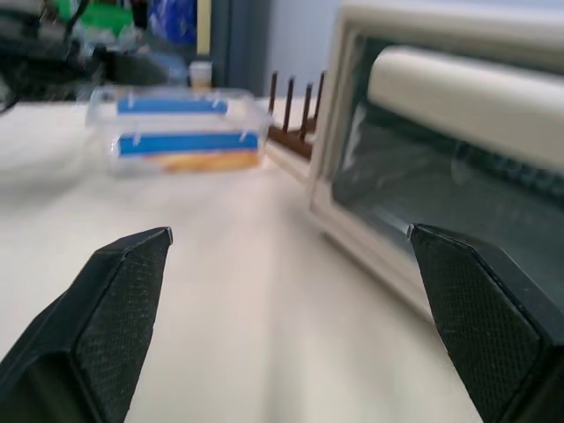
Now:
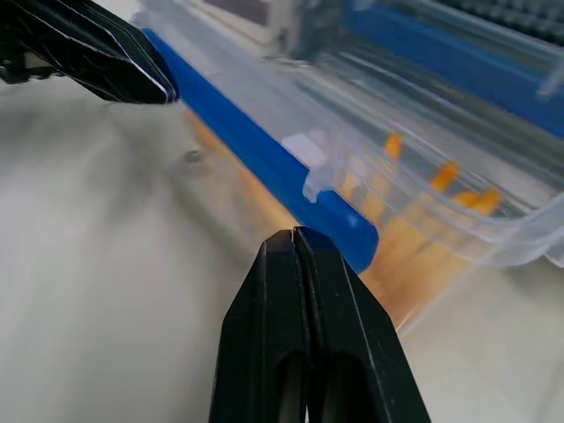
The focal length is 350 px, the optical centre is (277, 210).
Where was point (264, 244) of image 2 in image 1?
on the gripper
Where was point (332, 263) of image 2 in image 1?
on the gripper
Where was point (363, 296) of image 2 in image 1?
on the gripper
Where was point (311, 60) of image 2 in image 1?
[344, 206]
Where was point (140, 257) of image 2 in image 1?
[150, 393]
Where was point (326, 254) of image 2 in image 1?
on the gripper
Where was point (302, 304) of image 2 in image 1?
on the gripper
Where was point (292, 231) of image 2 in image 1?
on the gripper
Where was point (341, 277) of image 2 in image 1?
on the gripper
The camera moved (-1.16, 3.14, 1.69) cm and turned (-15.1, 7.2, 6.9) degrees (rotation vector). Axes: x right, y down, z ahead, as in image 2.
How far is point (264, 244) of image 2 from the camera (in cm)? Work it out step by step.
In image 1: it moves with the camera, so can't triangulate
Estimated depth ≈ 8.1 cm
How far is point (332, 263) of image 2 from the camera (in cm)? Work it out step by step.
In image 1: it moves with the camera, so can't triangulate
Estimated depth ≈ 7.2 cm
